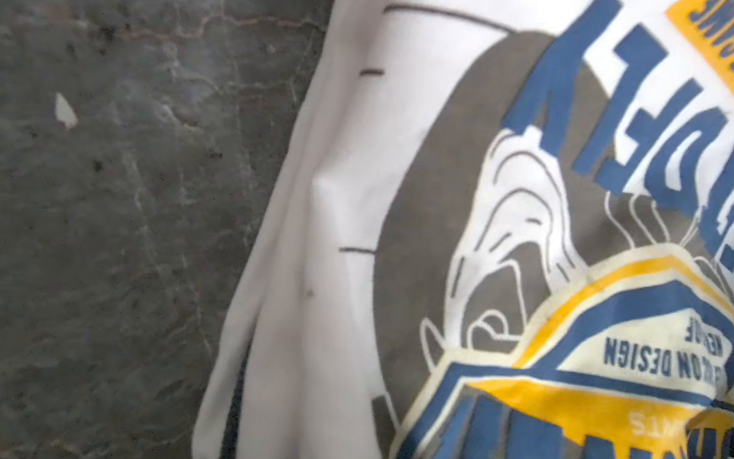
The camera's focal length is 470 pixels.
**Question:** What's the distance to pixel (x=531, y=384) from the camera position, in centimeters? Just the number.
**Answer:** 11.7

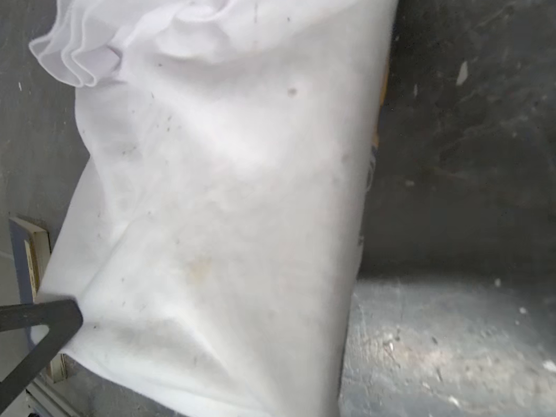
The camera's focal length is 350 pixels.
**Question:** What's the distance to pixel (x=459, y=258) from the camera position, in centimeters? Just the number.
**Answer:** 12.5

